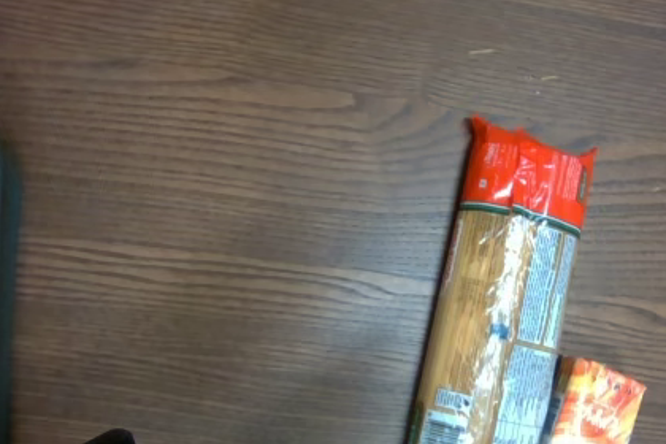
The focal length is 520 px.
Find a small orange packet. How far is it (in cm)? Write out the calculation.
Position in the image: (598, 395)
Endpoints: (548, 409), (630, 435)
Size in the image = √((630 − 548)² + (435 − 409)²) = 86 px
True size ≈ 5.6 cm
Distance = focal length × true size ÷ size in the image = 520 × 5.6 ÷ 86 = 33.9 cm
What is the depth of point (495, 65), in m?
0.37
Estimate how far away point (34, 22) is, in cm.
33.7
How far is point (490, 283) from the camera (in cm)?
32.3
